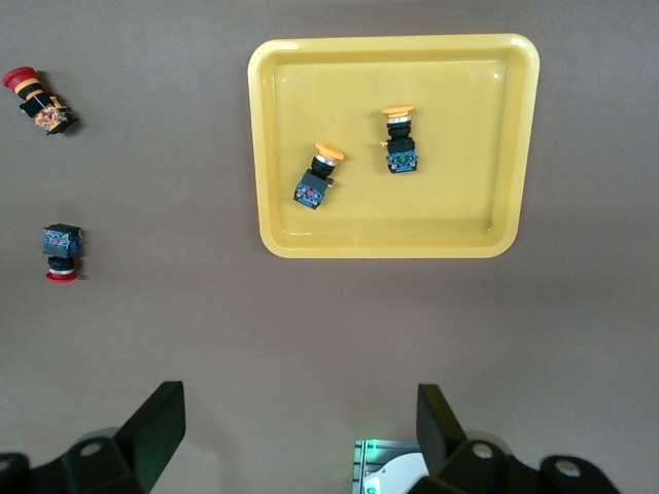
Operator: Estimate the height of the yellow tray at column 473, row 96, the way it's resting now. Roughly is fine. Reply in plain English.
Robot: I'd say 28 mm.
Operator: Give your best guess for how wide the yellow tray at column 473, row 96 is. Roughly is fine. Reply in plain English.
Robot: Around 333 mm, I'd say.
